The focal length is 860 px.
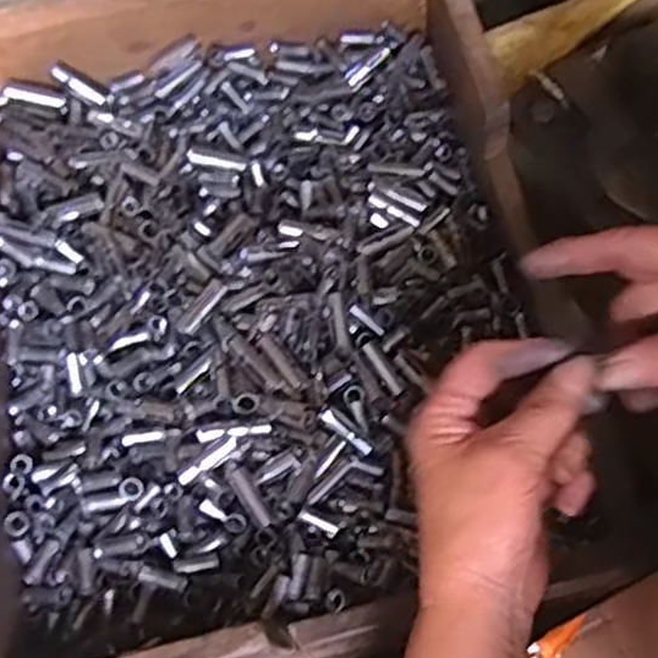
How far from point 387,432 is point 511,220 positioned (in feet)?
0.505

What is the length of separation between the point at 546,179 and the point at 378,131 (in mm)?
121

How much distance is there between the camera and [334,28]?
643 mm

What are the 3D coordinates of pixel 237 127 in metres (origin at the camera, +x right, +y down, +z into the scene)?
(-0.062, -0.137, 0.629)

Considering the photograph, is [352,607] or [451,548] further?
[352,607]

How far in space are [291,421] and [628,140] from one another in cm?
27.8

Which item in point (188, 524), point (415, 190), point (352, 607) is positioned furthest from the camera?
point (415, 190)

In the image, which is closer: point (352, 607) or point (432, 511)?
point (432, 511)

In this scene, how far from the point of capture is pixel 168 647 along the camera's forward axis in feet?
1.328

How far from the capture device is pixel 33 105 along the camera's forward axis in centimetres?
62.0

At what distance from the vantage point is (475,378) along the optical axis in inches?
15.41

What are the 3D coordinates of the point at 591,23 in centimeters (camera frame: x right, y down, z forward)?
(20.2, -22.9, 67.5)

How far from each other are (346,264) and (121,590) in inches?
9.29

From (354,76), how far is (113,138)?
0.174m

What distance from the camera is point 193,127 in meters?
0.628

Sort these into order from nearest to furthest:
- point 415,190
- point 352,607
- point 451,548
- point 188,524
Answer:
point 451,548 → point 352,607 → point 188,524 → point 415,190

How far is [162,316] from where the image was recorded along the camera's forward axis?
54.9 cm

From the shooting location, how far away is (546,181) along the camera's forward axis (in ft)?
1.915

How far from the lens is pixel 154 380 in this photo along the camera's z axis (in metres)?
0.527

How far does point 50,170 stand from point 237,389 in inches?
8.60

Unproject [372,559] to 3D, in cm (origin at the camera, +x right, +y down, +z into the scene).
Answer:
(2.4, 12.9, 46.1)

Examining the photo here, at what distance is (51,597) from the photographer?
0.459m
